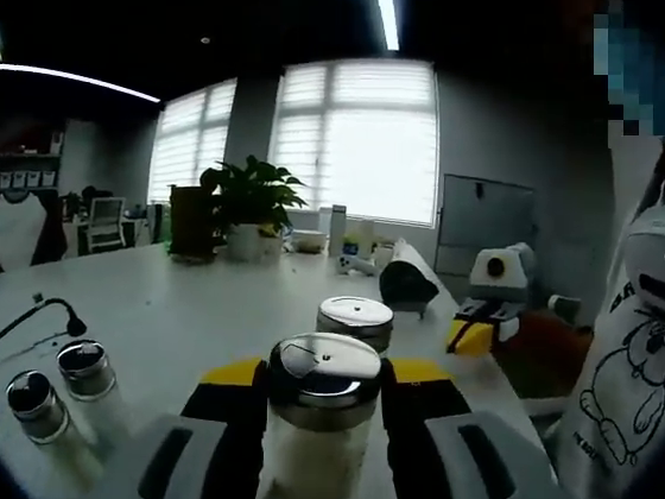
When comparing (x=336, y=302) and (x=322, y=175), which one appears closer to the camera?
(x=336, y=302)

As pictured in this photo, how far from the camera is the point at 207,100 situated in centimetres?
277.3

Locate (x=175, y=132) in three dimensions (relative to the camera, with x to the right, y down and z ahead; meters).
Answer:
(-2.427, -1.824, 2.987)

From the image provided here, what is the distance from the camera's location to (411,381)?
82 mm

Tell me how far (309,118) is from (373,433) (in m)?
2.778

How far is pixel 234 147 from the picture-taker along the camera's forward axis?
2.675m

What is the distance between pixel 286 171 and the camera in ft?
2.795

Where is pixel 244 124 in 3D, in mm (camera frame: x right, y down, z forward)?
(-1059, -1516, 2604)

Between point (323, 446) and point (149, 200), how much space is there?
449.5cm

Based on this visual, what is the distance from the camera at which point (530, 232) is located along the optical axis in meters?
1.752

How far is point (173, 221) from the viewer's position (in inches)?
31.15

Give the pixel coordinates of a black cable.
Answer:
[17, 322]

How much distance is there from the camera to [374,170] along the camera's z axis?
2.323 meters

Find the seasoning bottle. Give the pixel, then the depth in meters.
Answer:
(322, 425), 0.086 meters

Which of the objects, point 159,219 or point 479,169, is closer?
point 159,219

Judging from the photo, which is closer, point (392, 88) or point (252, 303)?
point (252, 303)

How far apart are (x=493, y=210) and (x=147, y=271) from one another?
7.731ft

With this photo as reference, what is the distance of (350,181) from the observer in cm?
240.3

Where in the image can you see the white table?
(176, 324)

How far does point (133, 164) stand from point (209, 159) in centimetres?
195.3

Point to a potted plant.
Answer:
(248,204)
